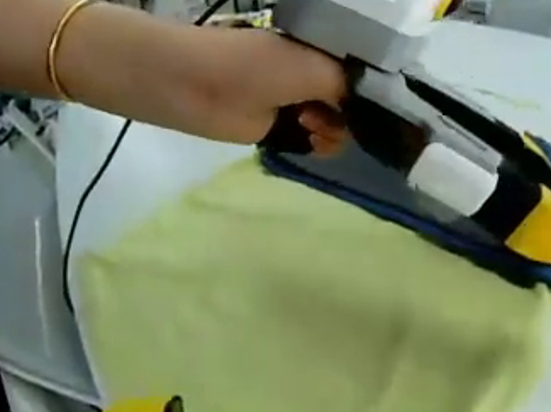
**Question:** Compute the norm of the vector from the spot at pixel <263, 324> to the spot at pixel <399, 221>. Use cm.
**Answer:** Somewhere around 12.6 cm.

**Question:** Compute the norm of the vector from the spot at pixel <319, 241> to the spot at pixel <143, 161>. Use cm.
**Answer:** Somewhere around 33.3 cm.

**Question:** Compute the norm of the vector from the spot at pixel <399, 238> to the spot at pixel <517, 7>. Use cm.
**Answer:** Somewhere around 190.3 cm.

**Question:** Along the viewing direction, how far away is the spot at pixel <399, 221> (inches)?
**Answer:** 10.2 in or so.

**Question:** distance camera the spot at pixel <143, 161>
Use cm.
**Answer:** Roughly 49.3 cm from the viewpoint.

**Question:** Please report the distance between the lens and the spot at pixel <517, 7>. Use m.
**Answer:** Close to 1.356 m.

